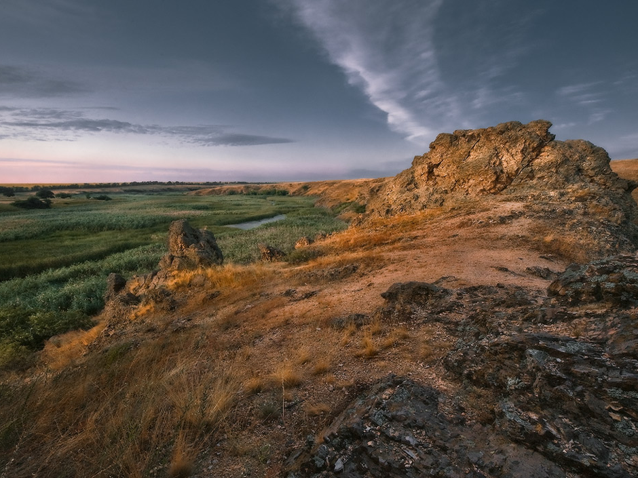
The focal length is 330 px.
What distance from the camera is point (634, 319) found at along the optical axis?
3.59 metres

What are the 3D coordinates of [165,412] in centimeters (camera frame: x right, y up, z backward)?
(-190, -218, -429)

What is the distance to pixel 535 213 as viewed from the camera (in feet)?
44.0

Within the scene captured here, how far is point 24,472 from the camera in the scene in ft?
11.5

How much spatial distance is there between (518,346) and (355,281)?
22.6 ft

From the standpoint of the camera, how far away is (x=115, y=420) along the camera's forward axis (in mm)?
4179

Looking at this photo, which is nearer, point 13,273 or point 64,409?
point 64,409

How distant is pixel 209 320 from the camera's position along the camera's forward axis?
373 inches

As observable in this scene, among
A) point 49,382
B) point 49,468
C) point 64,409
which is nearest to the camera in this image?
point 49,468

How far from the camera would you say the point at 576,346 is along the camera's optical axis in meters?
3.54

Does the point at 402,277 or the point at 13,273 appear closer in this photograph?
the point at 402,277

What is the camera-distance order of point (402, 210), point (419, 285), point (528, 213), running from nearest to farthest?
point (419, 285) → point (528, 213) → point (402, 210)

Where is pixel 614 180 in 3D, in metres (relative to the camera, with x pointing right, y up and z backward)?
(14.13, 2.78, -14.58)

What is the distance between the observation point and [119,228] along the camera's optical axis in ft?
143

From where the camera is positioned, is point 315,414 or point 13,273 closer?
point 315,414

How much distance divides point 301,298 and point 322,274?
2.25 metres

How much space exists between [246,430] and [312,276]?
815cm

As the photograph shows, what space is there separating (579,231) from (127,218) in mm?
53588

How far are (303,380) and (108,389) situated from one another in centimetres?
306

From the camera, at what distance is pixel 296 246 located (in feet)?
66.9

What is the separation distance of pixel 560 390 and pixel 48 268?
31.1 meters

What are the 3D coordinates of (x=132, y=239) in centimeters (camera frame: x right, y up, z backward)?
(-1929, -1, -3616)

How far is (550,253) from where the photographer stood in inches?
422
